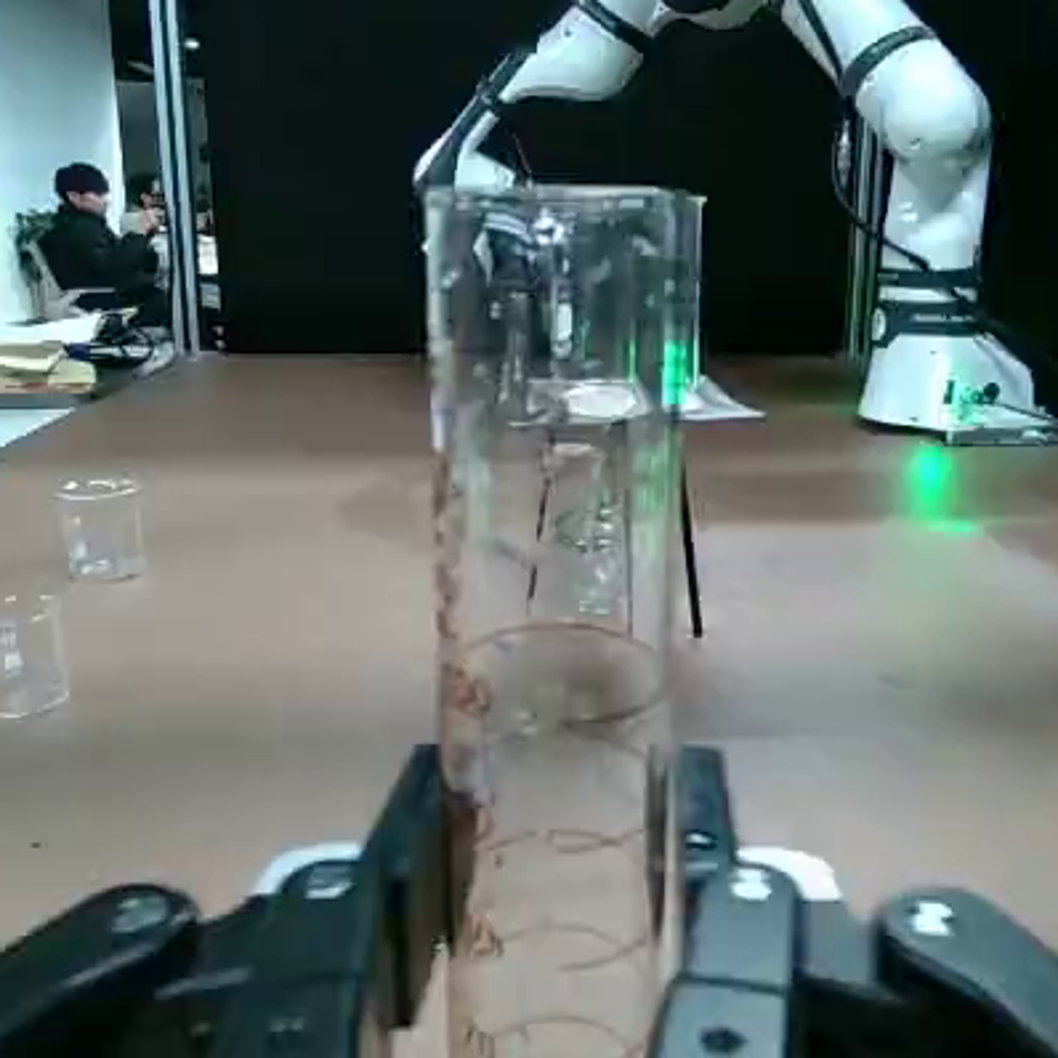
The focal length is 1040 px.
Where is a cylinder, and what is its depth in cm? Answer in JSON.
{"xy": [559, 285], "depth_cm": 11.9}
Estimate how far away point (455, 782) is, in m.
0.13
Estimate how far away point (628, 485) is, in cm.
12.6
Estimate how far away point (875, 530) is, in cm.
80.6
